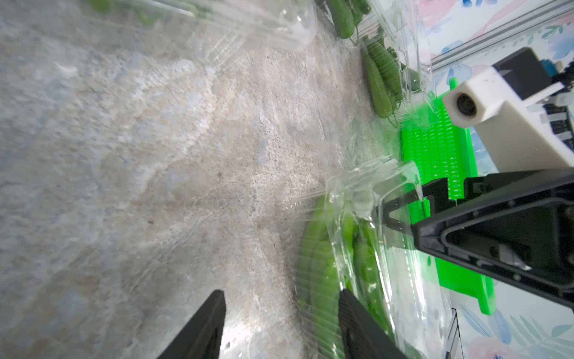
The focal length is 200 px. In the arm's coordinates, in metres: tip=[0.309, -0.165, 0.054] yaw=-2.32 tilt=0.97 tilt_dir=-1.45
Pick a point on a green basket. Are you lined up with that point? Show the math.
Green basket: at (439, 147)
Going straight down, the gripper lands at: (237, 281)
Error right in the picture ≈ 0.349 m
Error up in the picture ≈ 0.156 m
Picture right, in the arm's axes = (cos(yaw), sin(yaw)) = (cos(-2.32), sin(-2.32)) = (-0.681, -0.732)
Picture up, in the arm's axes = (-sin(yaw), cos(yaw)) = (0.732, -0.681)
Move = error right * picture right + error up * picture up = 0.349 * (-0.681, -0.732) + 0.156 * (0.732, -0.681) = (-0.123, -0.362) m
Goal = tip + move = (0.309, -0.165) + (-0.123, -0.362) = (0.186, -0.527) m
Distance to move = sqrt((-0.123)^2 + (-0.362)^2) = 0.382 m
Lined up (within 0.02 m)? 0.382 >= 0.02, so no
